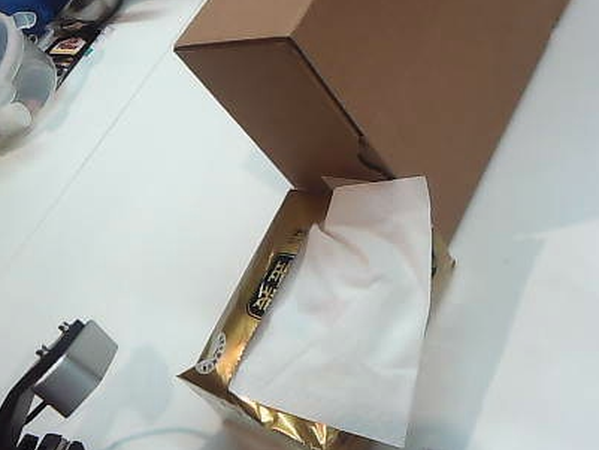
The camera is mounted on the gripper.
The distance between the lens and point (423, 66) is 35.9 centimeters.
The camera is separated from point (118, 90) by 76.5 centimeters.
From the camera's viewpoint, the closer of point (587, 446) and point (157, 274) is point (587, 446).
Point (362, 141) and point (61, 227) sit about 41.2 centimeters from each other.
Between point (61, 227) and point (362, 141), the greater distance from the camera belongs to point (61, 227).
